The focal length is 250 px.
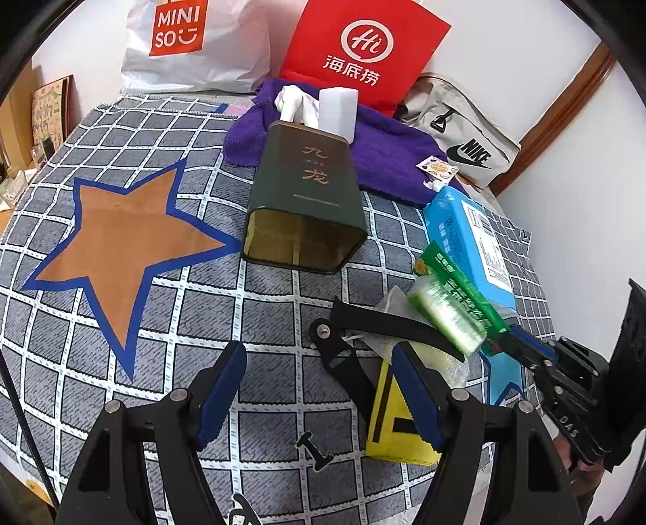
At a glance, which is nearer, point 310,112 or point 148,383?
point 148,383

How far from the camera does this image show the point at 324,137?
197 millimetres

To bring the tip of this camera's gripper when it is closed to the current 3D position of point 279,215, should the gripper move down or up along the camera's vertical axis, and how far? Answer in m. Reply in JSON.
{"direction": "up", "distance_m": 0.073}

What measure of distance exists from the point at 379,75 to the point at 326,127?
0.654 feet

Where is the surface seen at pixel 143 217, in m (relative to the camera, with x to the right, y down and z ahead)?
(-0.144, -0.052, 0.161)

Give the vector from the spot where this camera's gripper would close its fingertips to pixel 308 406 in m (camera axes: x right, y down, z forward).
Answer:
(-0.007, 0.049, 0.020)

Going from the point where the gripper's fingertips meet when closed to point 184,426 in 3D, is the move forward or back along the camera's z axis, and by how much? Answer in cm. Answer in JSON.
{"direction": "back", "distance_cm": 7.1}

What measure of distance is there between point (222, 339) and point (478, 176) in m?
0.623

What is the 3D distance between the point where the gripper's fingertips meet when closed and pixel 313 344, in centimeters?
4.4

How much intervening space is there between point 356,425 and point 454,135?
1.736 feet

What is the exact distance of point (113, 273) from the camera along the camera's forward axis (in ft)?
0.443

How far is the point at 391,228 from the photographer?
0.267 meters

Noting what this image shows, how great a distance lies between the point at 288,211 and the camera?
0.141 metres

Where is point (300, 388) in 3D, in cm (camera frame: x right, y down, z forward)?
(-1.2, 7.2, 15.4)

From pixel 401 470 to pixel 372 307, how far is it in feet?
0.471

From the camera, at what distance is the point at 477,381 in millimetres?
217

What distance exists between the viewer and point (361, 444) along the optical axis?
0.151 metres

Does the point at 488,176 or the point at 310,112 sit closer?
the point at 310,112

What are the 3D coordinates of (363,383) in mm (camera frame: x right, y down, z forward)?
(33, 77, 172)

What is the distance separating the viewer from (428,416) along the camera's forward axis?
0.231 ft

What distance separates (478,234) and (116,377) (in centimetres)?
35.7

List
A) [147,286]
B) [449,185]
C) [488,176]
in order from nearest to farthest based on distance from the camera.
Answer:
[147,286] < [449,185] < [488,176]

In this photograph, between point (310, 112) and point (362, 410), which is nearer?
point (362, 410)

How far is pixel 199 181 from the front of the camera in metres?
0.194

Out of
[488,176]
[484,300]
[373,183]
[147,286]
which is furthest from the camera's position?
[488,176]

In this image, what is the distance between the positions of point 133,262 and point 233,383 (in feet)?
0.414

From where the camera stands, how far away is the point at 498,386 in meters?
0.227
